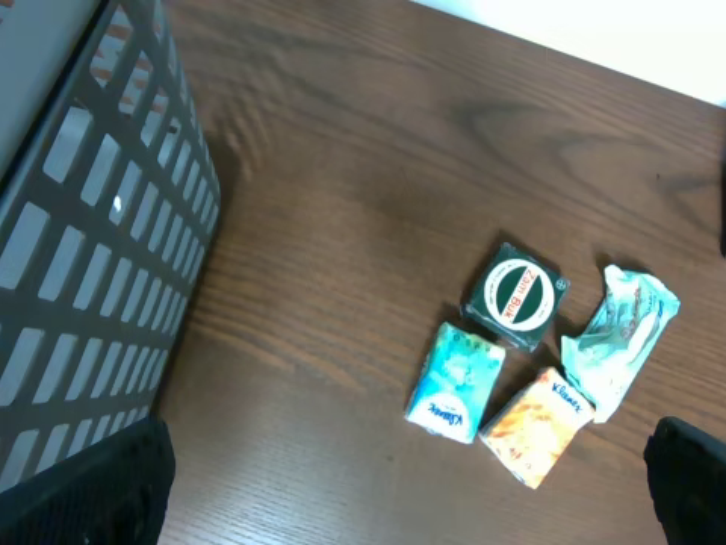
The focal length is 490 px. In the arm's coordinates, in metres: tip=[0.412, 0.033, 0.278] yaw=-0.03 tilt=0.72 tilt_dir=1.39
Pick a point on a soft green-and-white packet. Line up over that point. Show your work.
Soft green-and-white packet: pixel (602, 356)
Where the gripper would land: (356, 414)
Gap right in the picture ≈ 0.179 m
Gap up in the picture ≈ 0.042 m
Picture right, in the arm's axes = (cos(yaw), sin(yaw)) = (cos(-0.03), sin(-0.03)) = (1.000, -0.030)
Picture up, in the arm's axes = (-sin(yaw), cos(yaw)) = (0.030, 1.000)
Move = gap right × picture right + gap up × picture up = 0.179 × (1.000, -0.030) + 0.042 × (0.030, 1.000) = (0.180, 0.037) m
Target = tip + move = (0.412, 0.033) + (0.180, 0.037) = (0.592, 0.070) m
Length of the move = √(0.180² + 0.037²) = 0.184 m
Lined up before the move (within 0.02 m)? 0.184 ≥ 0.02, so no
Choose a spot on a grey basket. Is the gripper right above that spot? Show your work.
Grey basket: pixel (71, 189)
Where the gripper would land: (356, 414)
Gap right in the picture ≈ -0.104 m
Gap up in the picture ≈ 0.076 m
Picture right, in the arm's axes = (cos(yaw), sin(yaw)) = (cos(-0.03), sin(-0.03)) = (1.000, -0.030)
Picture up, in the arm's axes = (-sin(yaw), cos(yaw)) = (0.030, 1.000)
Move = gap right × picture right + gap up × picture up = -0.104 × (1.000, -0.030) + 0.076 × (0.030, 1.000) = (-0.102, 0.079) m
Target = tip + move = (0.412, 0.033) + (-0.102, 0.079) = (0.310, 0.112) m
Length of the move = √((-0.102)² + 0.079²) = 0.129 m
Lined up (within 0.02 m)? 0.129 ≥ 0.02, so no
